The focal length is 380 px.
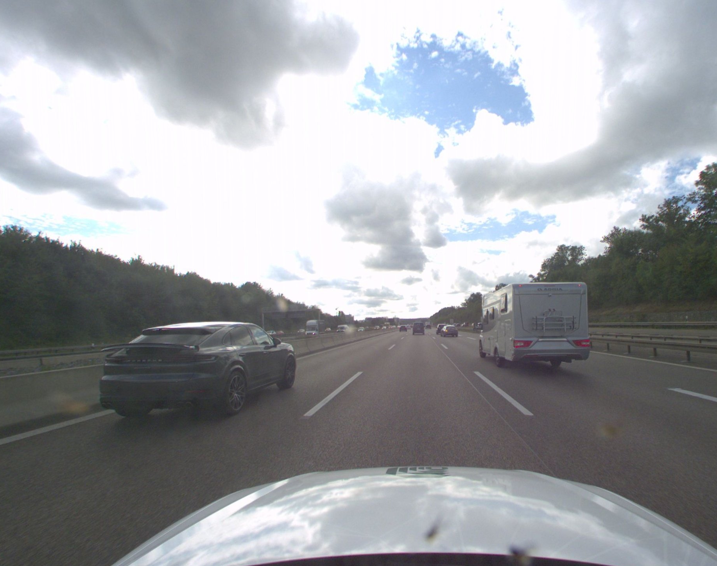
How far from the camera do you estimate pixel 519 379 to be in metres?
9.51

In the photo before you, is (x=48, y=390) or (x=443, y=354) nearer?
(x=48, y=390)

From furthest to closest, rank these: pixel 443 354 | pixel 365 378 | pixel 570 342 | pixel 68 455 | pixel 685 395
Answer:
pixel 443 354 > pixel 365 378 > pixel 570 342 > pixel 685 395 > pixel 68 455

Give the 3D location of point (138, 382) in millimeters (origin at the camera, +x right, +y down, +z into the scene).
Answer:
(-2483, 1159, 4700)

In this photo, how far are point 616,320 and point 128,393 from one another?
5748 centimetres

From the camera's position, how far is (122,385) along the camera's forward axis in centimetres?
460

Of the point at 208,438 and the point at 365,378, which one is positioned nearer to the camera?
the point at 208,438

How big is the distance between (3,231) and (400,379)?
84.1 meters

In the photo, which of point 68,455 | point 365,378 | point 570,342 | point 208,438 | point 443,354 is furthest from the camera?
point 443,354

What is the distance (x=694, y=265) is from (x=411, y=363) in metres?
41.3

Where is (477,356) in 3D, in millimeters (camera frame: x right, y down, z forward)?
(5712, 3420, 17047)

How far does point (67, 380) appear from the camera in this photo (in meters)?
4.45

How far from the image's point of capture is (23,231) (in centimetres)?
7215

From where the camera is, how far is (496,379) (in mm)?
9621

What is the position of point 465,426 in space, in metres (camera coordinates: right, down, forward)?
(1.59, 2.08, 5.24)

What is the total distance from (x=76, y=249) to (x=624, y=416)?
84.5 metres

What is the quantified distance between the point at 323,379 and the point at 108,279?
67.4m

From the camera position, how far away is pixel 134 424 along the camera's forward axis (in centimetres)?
464

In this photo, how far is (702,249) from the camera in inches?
1405

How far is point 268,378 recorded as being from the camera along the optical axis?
8.45m

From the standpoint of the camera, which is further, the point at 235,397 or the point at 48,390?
the point at 235,397

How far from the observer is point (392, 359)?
16346mm

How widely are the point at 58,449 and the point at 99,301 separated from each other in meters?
69.9
